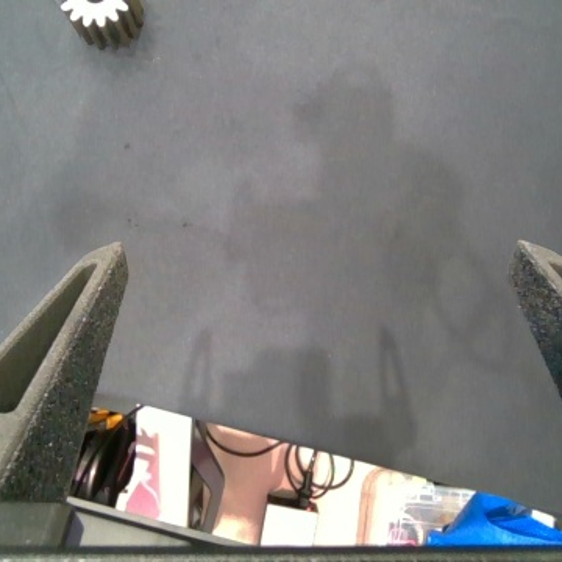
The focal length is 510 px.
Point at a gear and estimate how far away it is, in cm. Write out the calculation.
Pixel: (103, 28)
Opposite edges: (72, 24), (142, 24)
Span in pixels = 142 - 72 = 70 px
Real span ≈ 3.9 cm
Distance from the camera = focal length * real span / span in pixels = 510 * 3.9 / 70 = 28.4 cm
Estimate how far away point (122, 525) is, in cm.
30.7
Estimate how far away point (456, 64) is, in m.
0.30
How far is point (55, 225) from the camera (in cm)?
29.3
